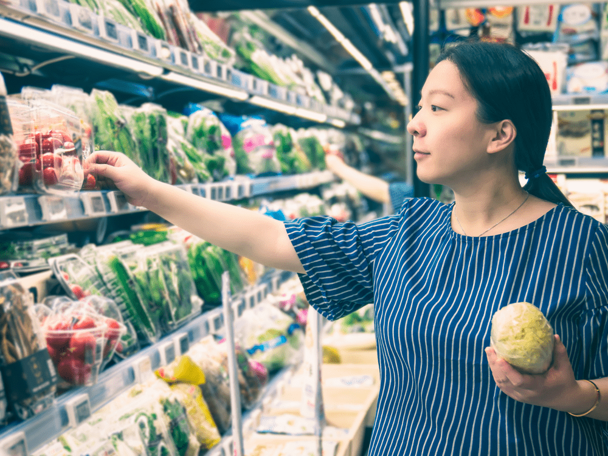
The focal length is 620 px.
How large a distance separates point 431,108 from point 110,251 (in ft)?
3.81

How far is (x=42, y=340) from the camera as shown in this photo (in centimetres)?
132

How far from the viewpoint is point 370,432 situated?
294 centimetres

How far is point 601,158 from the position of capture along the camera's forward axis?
3772mm

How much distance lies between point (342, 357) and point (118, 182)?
2343 mm

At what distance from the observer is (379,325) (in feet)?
4.98

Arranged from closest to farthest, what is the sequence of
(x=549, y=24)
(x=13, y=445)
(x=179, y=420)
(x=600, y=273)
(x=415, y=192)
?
(x=13, y=445) < (x=600, y=273) < (x=179, y=420) < (x=415, y=192) < (x=549, y=24)

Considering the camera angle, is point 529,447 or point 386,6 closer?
point 529,447

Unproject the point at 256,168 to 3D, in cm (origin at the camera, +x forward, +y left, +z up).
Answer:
(319, 25, 31)

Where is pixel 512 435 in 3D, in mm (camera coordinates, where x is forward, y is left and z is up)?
(1329, -432, -431)

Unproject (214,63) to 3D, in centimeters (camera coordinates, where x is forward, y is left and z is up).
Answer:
(247, 36, 66)

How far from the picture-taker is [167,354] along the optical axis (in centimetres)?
190

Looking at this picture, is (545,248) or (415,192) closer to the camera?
(545,248)

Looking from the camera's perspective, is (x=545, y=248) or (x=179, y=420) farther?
(x=179, y=420)

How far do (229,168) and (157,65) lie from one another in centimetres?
81

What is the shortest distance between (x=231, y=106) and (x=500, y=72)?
263 cm

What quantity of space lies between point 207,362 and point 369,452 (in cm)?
103

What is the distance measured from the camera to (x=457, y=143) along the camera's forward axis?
140 cm

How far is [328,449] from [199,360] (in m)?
0.61

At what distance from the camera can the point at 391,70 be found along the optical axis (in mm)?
6876

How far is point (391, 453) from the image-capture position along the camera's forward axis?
1.47 metres

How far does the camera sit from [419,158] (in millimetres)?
1454

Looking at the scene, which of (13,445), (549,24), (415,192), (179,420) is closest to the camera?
(13,445)
